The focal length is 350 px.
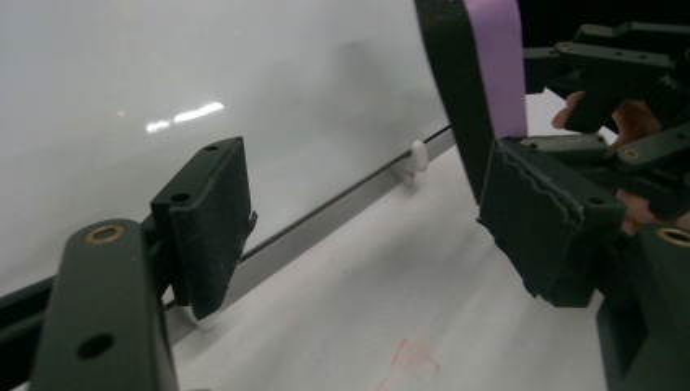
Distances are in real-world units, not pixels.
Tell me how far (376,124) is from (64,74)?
152 millimetres

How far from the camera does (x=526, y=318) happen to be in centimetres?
22.6

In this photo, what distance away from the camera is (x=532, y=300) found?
0.24m

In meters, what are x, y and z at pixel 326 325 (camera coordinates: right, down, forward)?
(-0.010, 0.068, 0.186)

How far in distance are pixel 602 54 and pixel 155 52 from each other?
198 mm

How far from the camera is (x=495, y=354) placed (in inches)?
8.05

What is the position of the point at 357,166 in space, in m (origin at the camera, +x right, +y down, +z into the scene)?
(0.007, -0.017, 0.211)

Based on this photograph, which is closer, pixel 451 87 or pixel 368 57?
pixel 451 87

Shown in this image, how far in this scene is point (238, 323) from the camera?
6.82 inches

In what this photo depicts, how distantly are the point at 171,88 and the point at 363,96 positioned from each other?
0.348 feet

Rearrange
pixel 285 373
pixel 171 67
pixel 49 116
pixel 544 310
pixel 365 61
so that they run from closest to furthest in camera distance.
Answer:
1. pixel 49 116
2. pixel 171 67
3. pixel 285 373
4. pixel 365 61
5. pixel 544 310

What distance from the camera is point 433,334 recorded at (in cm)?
20.0

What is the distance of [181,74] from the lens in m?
0.13

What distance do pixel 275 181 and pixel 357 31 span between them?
94 mm

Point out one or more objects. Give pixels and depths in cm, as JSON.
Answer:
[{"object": "eraser", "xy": [480, 74], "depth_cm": 12.2}, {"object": "small white clip", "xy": [417, 157], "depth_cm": 24.4}]

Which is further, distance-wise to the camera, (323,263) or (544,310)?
(544,310)

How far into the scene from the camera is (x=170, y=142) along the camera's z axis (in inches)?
5.30

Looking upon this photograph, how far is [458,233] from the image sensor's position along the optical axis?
252mm
